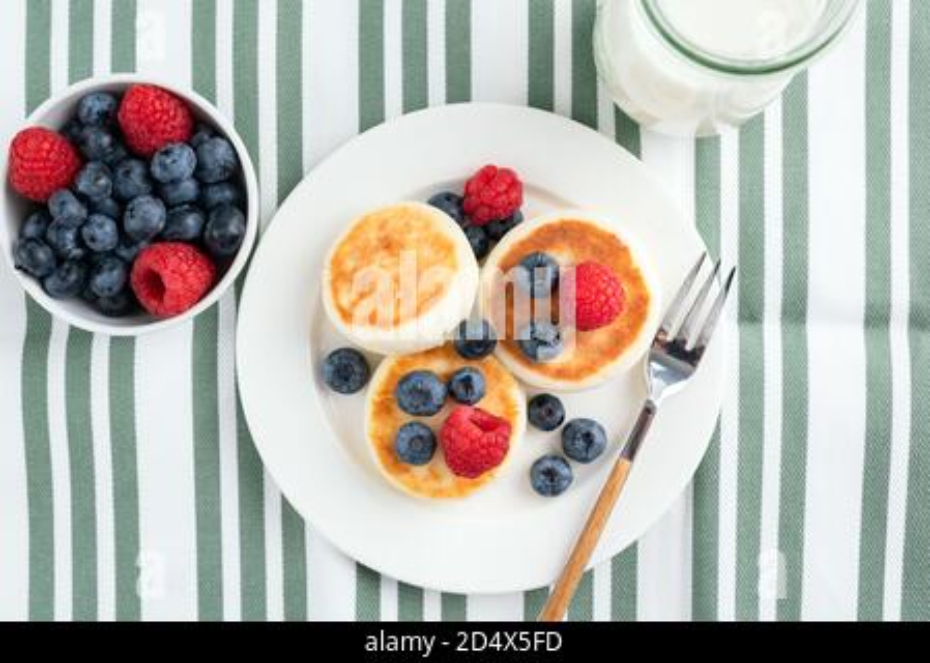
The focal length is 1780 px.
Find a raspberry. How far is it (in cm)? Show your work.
Position in the image: (170, 278)
Endpoints: (133, 289), (212, 266)
Span in the image = sqrt((212 - 133)**2 + (289 - 266)**2) = 82 px
Physical span ~ 3.4 cm
Depth = focal length * physical span / span in the image = 1780 * 3.4 / 82 = 73.8 cm
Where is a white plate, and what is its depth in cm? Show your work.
Position in the image: (334, 423)
Endpoints: (458, 108), (458, 589)
Span in the image = 589 - 108 = 481 px
Physical span ~ 21.4 cm
Depth = focal length * physical span / span in the image = 1780 * 21.4 / 481 = 79.2 cm
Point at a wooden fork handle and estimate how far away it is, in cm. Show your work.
Position in the image: (597, 521)
Endpoints: (549, 620), (653, 402)
Span in the image = sqrt((653 - 549)**2 + (620 - 402)**2) = 242 px
Physical span ~ 10.6 cm
Depth = focal length * physical span / span in the image = 1780 * 10.6 / 242 = 78.0 cm
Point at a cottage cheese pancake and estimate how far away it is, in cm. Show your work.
Position in the image: (576, 344)
Endpoints: (533, 220), (605, 380)
Span in the image = sqrt((605 - 533)**2 + (380 - 220)**2) = 175 px
Physical span ~ 7.6 cm
Depth = focal length * physical span / span in the image = 1780 * 7.6 / 175 = 77.3 cm
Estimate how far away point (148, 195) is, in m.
0.756
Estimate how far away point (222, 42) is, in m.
0.815
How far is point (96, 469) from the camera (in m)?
0.821
